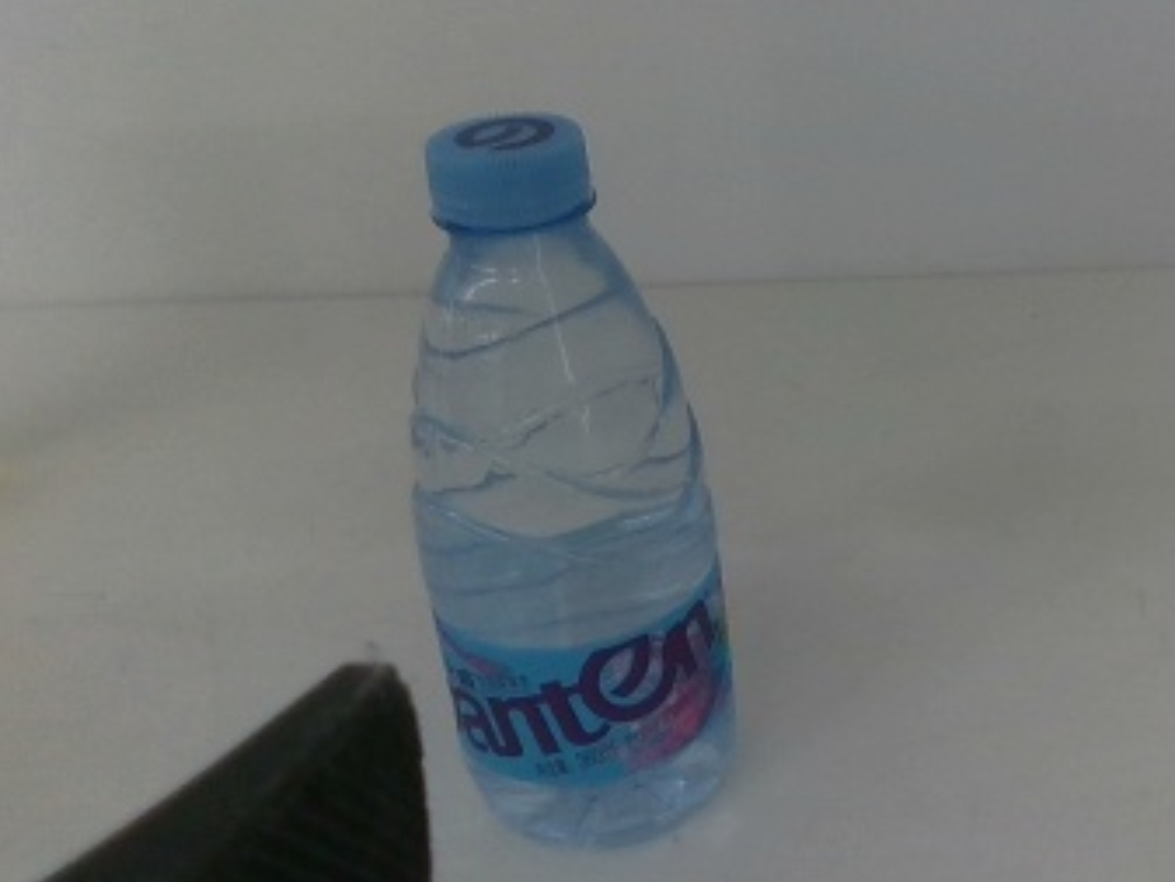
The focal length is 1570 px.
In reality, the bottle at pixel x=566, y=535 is 6.2 centimeters wide.
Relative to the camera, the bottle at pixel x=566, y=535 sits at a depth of 32.7 centimeters.
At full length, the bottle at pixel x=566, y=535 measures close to 16.5 centimeters.
